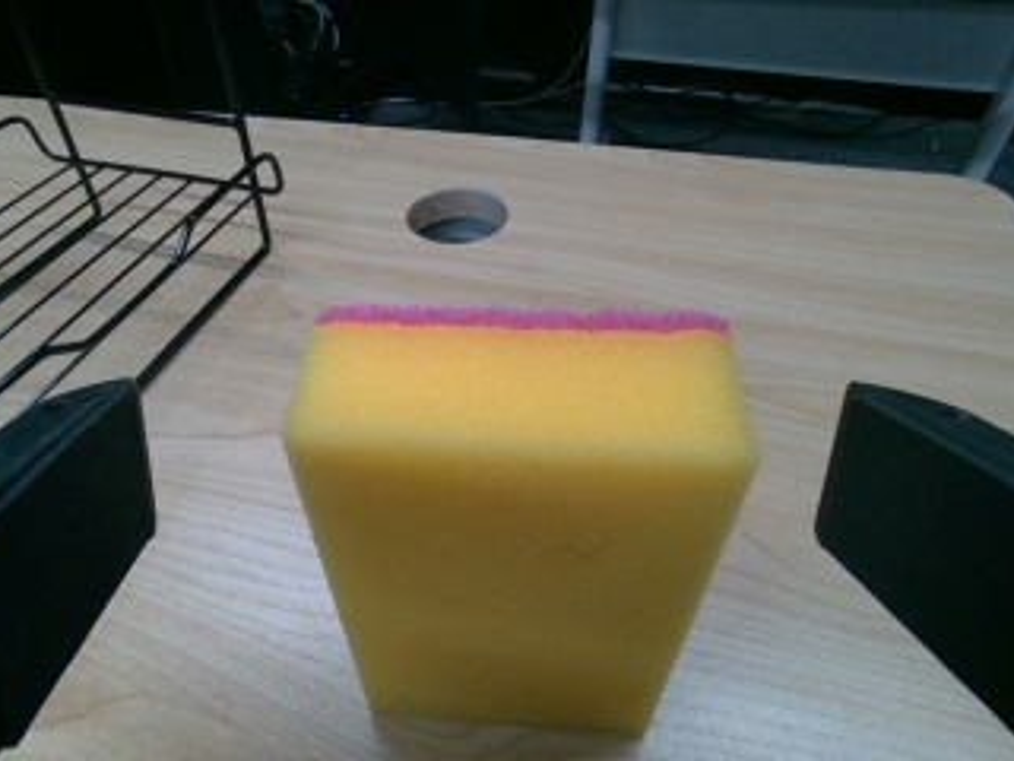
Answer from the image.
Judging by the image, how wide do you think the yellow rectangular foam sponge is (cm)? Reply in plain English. roughly 6.6 cm
